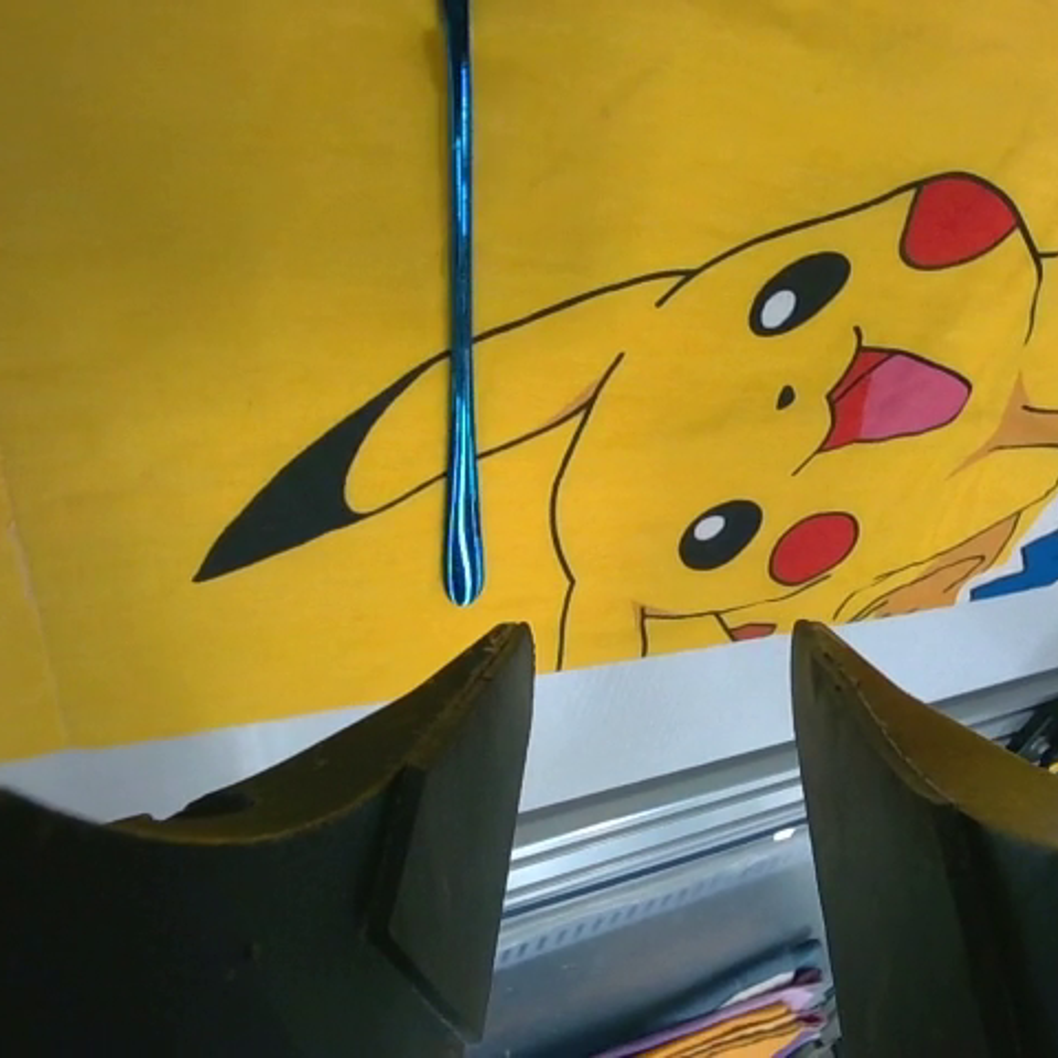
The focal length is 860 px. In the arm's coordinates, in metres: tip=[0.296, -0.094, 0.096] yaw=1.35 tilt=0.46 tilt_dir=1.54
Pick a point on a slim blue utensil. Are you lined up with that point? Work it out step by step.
Slim blue utensil: at (461, 474)
Going straight down, the gripper lands at: (510, 393)
Offset right in the picture ≈ -0.015 m
Offset up in the picture ≈ -0.020 m
Picture right, in the arm's axes = (cos(yaw), sin(yaw)) = (cos(1.35), sin(1.35)) = (0.219, 0.976)
Picture up, in the arm's axes = (-sin(yaw), cos(yaw)) = (-0.976, 0.219)
Move = offset right × picture right + offset up × picture up = -0.015 × (0.219, 0.976) + (-0.020) × (-0.976, 0.219) = (0.016, -0.019) m
New position = tip + move = (0.296, -0.094) + (0.016, -0.019) = (0.312, -0.113) m
Length of the move = √(0.016² + (-0.019)²) = 0.025 m
Lined up (within 0.02 m)? 0.025 ≥ 0.02, so no
